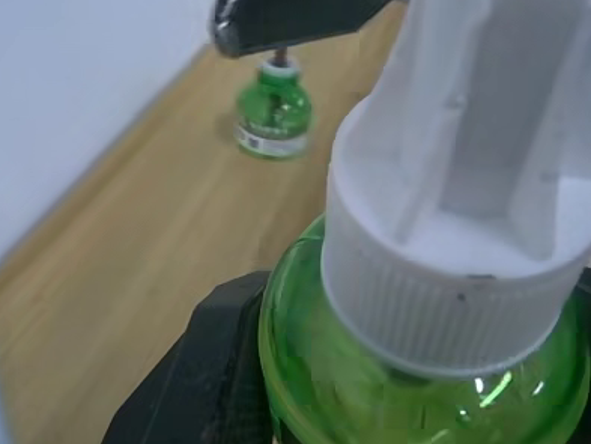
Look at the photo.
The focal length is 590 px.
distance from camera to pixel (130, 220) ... 32 centimetres
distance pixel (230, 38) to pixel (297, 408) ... 4 centimetres
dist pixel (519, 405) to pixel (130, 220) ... 28 centimetres
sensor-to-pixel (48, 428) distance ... 23 centimetres
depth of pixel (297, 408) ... 7 centimetres
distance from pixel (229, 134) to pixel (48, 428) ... 22 centimetres
